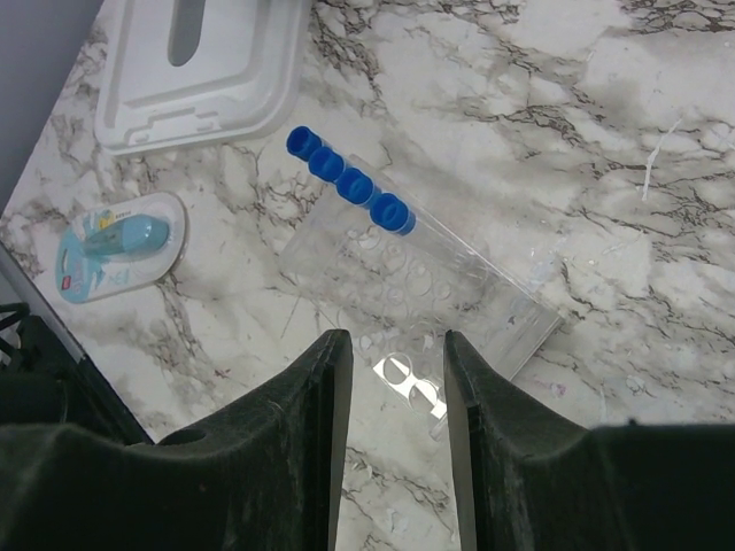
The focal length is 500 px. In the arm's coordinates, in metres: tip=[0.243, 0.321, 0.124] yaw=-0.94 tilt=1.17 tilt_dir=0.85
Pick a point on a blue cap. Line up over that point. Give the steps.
Blue cap: pixel (392, 217)
Going straight down, the gripper lands at: (505, 364)
Gap right in the image ≈ -0.014 m
Gap up in the image ≈ 0.049 m
Image right, in the arm's axes = (cos(yaw), sin(yaw)) = (cos(-0.94), sin(-0.94)) = (0.590, -0.808)
Image up, in the arm's axes = (-sin(yaw), cos(yaw)) = (0.808, 0.590)
Move = gap right × image right + gap up × image up = -0.014 × (0.590, -0.808) + 0.049 × (0.808, 0.590) = (0.031, 0.040) m
Goal = tip + move = (0.243, 0.321) + (0.031, 0.040) = (0.274, 0.361) m
Length of the move = √(0.031² + 0.040²) = 0.051 m
Lined up already (within 0.02 m)? 0.051 ≥ 0.02, so no
